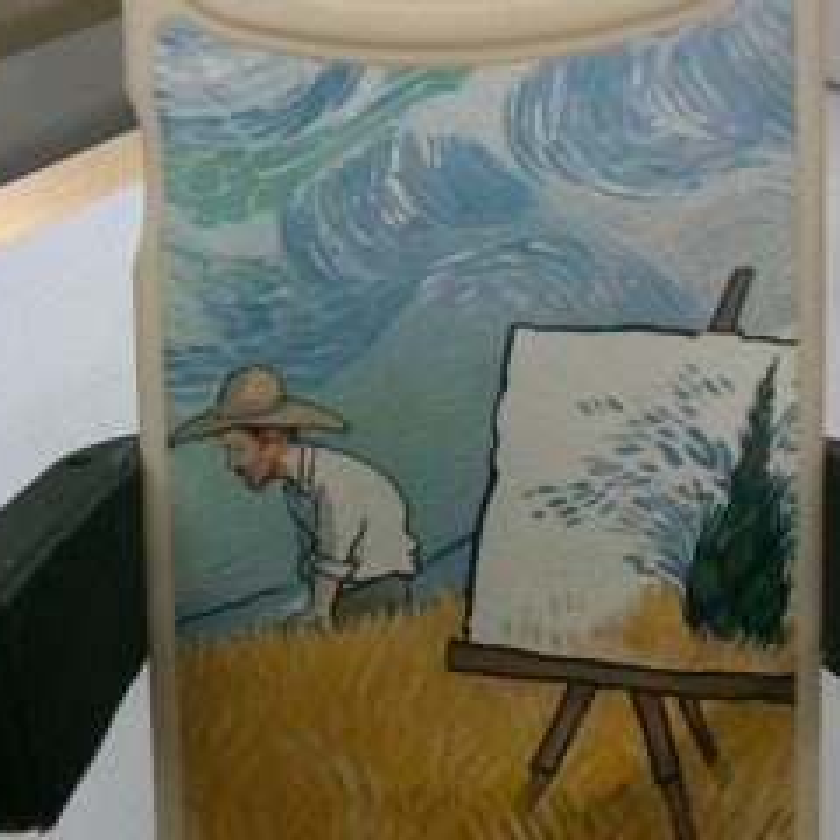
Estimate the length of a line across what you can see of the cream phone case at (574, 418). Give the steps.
Physical size ≈ 7.1 cm
Edge pixels: (145, 418), (820, 418)
Size in the image = 820 - 145 = 675 px
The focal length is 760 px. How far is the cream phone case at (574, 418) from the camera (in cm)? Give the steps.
Distance from the camera = focal length × physical size / size in the image = 760 × 7.1 / 675 = 8.0 cm
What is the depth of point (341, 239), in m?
0.078
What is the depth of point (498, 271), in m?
0.077
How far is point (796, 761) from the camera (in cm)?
8.3
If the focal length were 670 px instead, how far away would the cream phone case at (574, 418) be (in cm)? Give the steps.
Distance from the camera = focal length × physical size / size in the image = 670 × 7.1 / 675 = 7.0 cm
